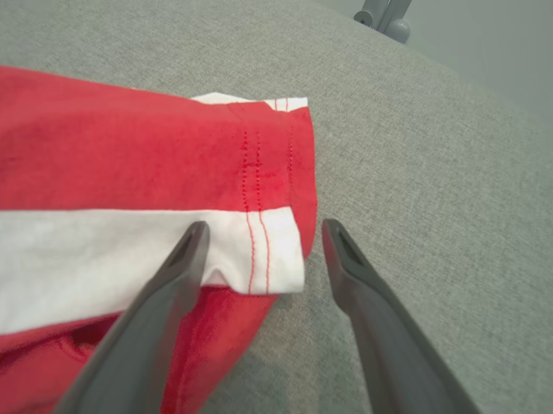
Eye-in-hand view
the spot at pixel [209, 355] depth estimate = 3.7in.
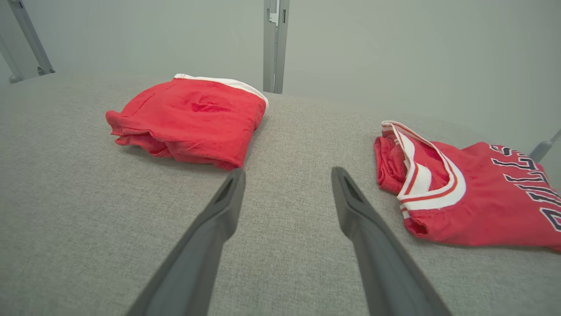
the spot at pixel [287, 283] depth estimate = 6.5in.
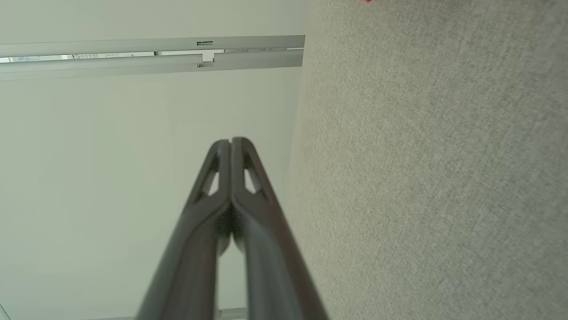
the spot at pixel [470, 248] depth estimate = 7.5in.
